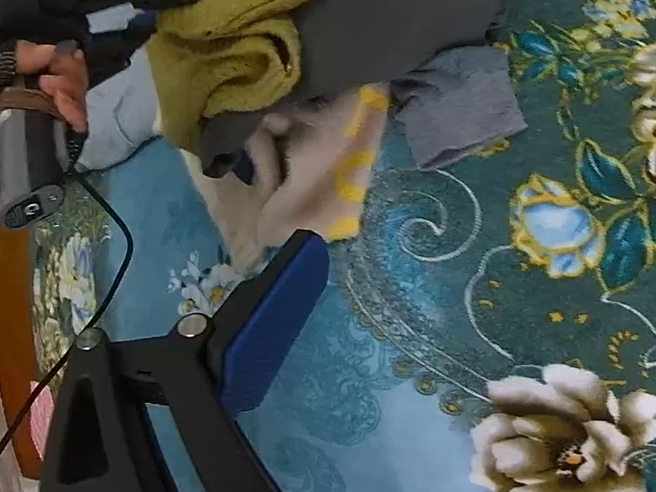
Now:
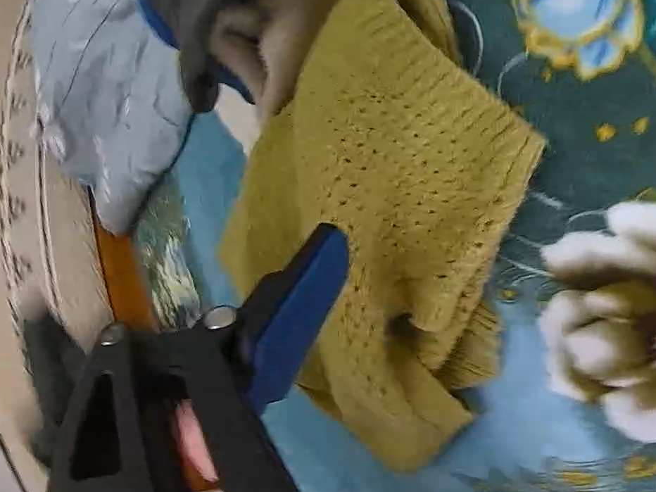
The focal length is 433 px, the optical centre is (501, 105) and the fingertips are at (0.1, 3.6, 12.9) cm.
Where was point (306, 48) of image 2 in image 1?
[332, 174]
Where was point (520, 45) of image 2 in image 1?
[508, 239]
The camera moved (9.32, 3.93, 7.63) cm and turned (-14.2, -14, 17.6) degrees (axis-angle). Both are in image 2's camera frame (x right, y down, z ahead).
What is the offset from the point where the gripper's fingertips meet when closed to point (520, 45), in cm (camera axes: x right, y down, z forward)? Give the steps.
Match in image 1: (508, 239)
Lens distortion: small
Corrected for the turn = (508, 239) rotated by (14.2, 14, -17.6) degrees = (637, 107)
Parallax in x = 637 − 520 = 117 px
Pixels from centre = 637 − 501 = 136 px
Depth = (focal length × move right − pixels from centre × move ahead) / parallax = (433 × 9.32 − 136 × 7.63) / 117 = (4035.56 − 1037.68) / 117 = 2997.88 / 117 = 25.6 cm
Right of the camera = (x − centre x) × depth / focal length = (520 − 501) × 25.6 / 433 = 1.1 cm
Down from the camera = (y − centre y) × depth / focal length = (45 − 105) × 25.6 / 433 = -3.5 cm
Offset = (right, down, depth) − fingertips = (1.1, -3.5, 25.6) − (0.1, 3.6, 12.9) = (1.0, -7.1, 12.7) cm
Between the fingers? no
